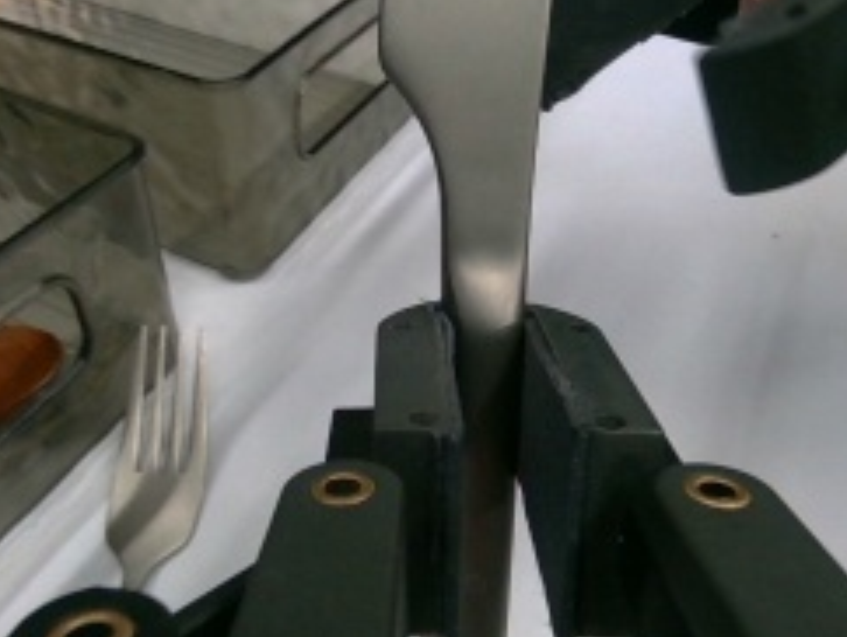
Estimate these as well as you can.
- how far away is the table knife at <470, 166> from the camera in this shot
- about 9.6 cm
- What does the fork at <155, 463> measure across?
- about 2.3 cm
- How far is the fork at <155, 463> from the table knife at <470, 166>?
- about 14.7 cm
